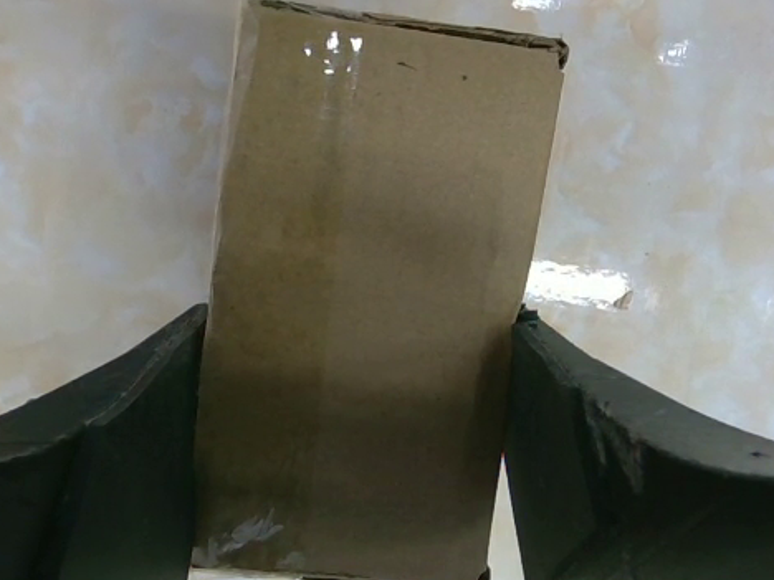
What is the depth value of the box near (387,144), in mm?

116

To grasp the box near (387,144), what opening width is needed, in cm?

5.6

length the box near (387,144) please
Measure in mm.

106

